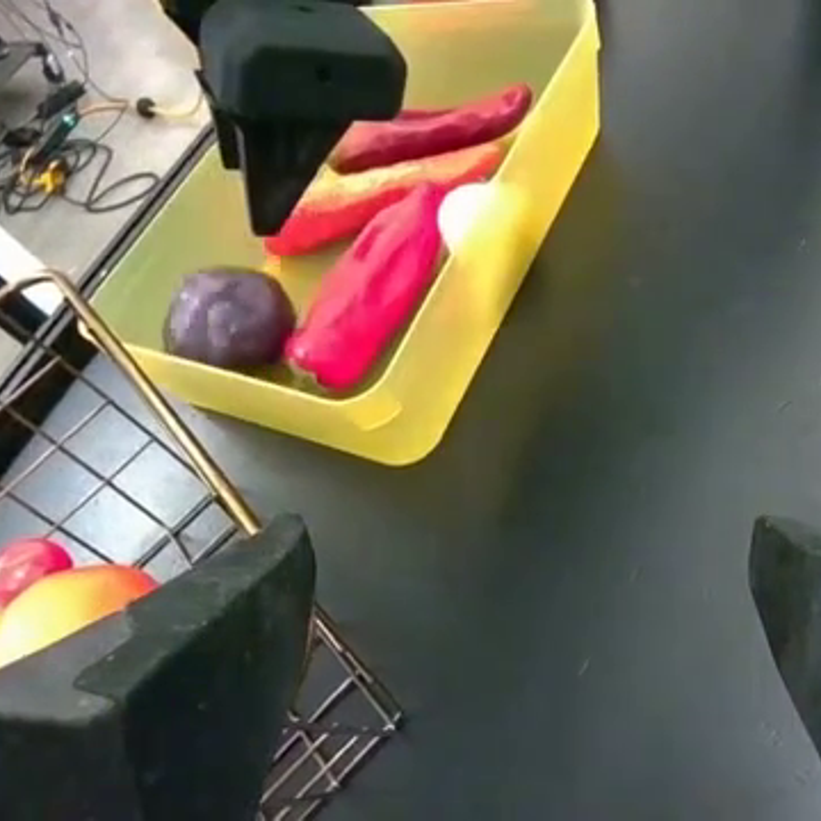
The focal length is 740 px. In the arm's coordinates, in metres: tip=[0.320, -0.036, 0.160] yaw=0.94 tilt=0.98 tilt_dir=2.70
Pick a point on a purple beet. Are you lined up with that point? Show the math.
Purple beet: at (231, 311)
Where the gripper would land, going straight down: (638, 756)
Gap right in the picture ≈ -0.162 m
Gap up in the picture ≈ 0.193 m
Picture right, in the arm's axes = (cos(yaw), sin(yaw)) = (cos(0.94), sin(0.94)) = (0.590, 0.808)
Picture up, in the arm's axes = (-sin(yaw), cos(yaw)) = (-0.808, 0.590)
Move = gap right * picture right + gap up * picture up = -0.162 * (0.590, 0.808) + 0.193 * (-0.808, 0.590) = (-0.252, -0.017) m
New position = tip + move = (0.320, -0.036) + (-0.252, -0.017) = (0.068, -0.053) m
Distance to move = sqrt((-0.252)^2 + (-0.017)^2) = 0.253 m
Lined up (within 0.02 m)? 0.253 >= 0.02, so no
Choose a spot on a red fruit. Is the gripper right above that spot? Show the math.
Red fruit: at (30, 559)
Where the gripper would land, going straight down: (638, 756)
Gap right in the picture ≈ -0.238 m
Gap up in the picture ≈ 0.078 m
Picture right, in the arm's axes = (cos(yaw), sin(yaw)) = (cos(0.94), sin(0.94)) = (0.590, 0.808)
Picture up, in the arm's axes = (-sin(yaw), cos(yaw)) = (-0.808, 0.590)
Move = gap right * picture right + gap up * picture up = -0.238 * (0.590, 0.808) + 0.078 * (-0.808, 0.590) = (-0.203, -0.146) m
New position = tip + move = (0.320, -0.036) + (-0.203, -0.146) = (0.117, -0.182) m
Distance to move = sqrt((-0.203)^2 + (-0.146)^2) = 0.250 m
Lined up (within 0.02 m)? 0.250 >= 0.02, so no
